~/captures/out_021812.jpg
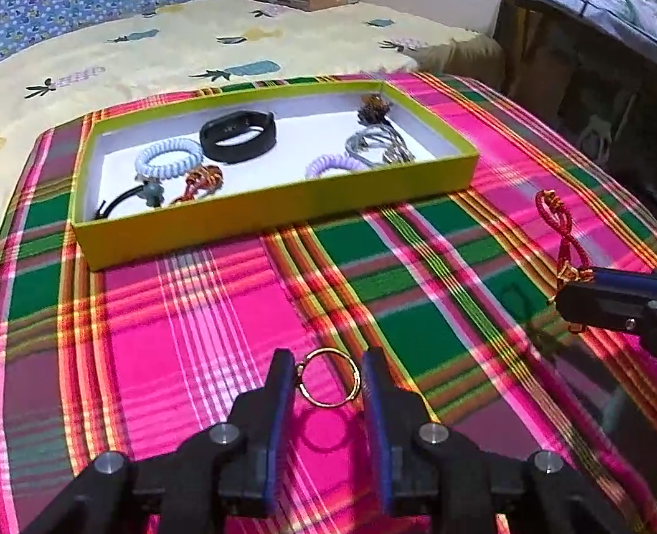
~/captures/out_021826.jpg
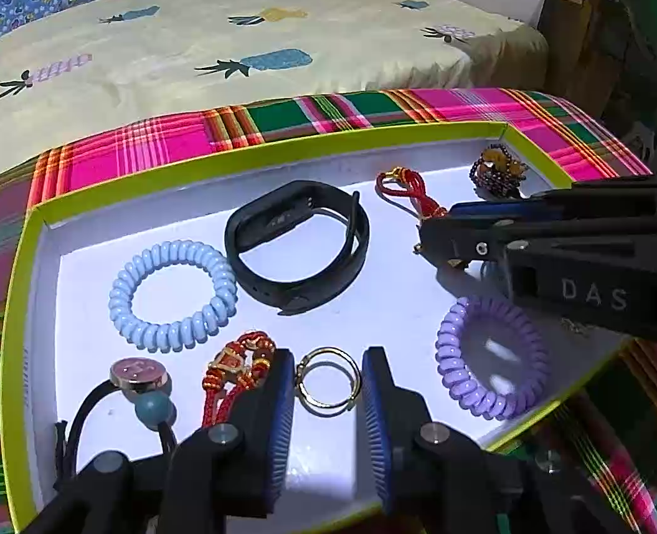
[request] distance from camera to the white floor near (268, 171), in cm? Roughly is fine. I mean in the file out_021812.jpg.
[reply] 27
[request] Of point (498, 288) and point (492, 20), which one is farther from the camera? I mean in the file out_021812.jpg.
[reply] point (492, 20)
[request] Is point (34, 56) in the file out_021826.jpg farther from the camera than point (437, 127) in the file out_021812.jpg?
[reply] Yes.
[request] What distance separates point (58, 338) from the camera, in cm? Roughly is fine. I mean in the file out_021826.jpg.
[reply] 13
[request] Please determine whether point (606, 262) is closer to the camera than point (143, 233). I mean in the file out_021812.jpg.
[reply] No.
